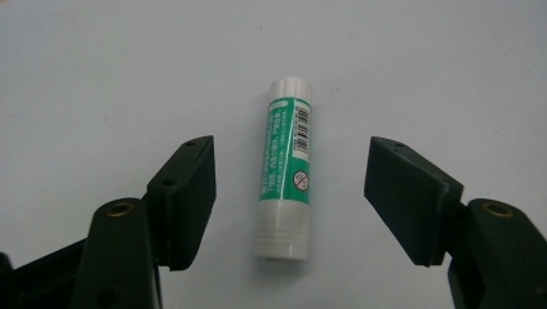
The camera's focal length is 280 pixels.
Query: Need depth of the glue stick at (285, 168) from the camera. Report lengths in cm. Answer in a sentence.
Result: The glue stick at (285, 168) lies at roughly 13.5 centimetres from the camera.
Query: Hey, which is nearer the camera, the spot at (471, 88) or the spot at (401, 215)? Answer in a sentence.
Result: Measured from the camera, the closer of the spot at (471, 88) and the spot at (401, 215) is the spot at (401, 215).
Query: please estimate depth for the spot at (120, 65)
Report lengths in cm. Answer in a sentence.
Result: The spot at (120, 65) appears at a camera distance of 18.7 centimetres.
